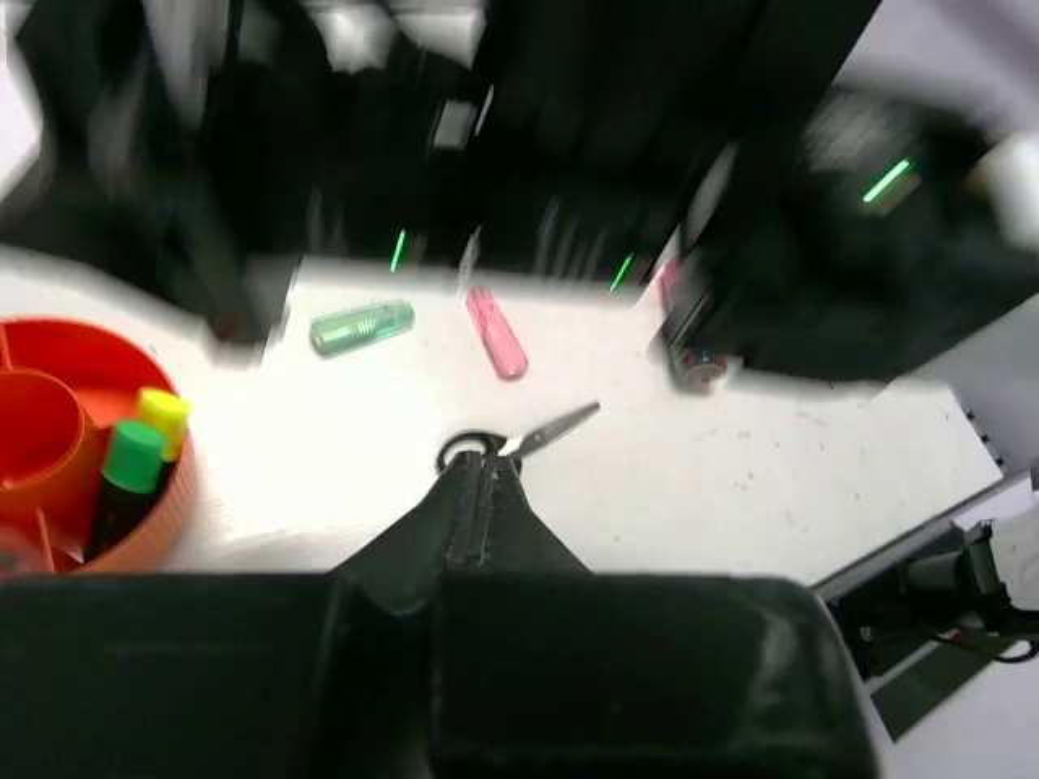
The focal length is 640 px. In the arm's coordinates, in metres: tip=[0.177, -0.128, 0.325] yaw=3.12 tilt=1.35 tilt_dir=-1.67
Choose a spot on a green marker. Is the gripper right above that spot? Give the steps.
Green marker: pixel (132, 469)
Where the gripper would land: (332, 617)
Offset right in the picture ≈ -0.118 m
Offset up in the picture ≈ 0.055 m
Picture right, in the arm's axes = (cos(yaw), sin(yaw)) = (cos(3.12), sin(3.12)) = (-1.000, 0.022)
Picture up, in the arm's axes = (-sin(yaw), cos(yaw)) = (-0.022, -1.000)
Move = offset right × picture right + offset up × picture up = -0.118 × (-1.000, 0.022) + 0.055 × (-0.022, -1.000) = (0.117, -0.058) m
Target = tip + move = (0.177, -0.128) + (0.117, -0.058) = (0.294, -0.186) m
Length of the move = √(0.117² + (-0.058)²) = 0.131 m
Lined up (within 0.02 m)? 0.131 ≥ 0.02, so no
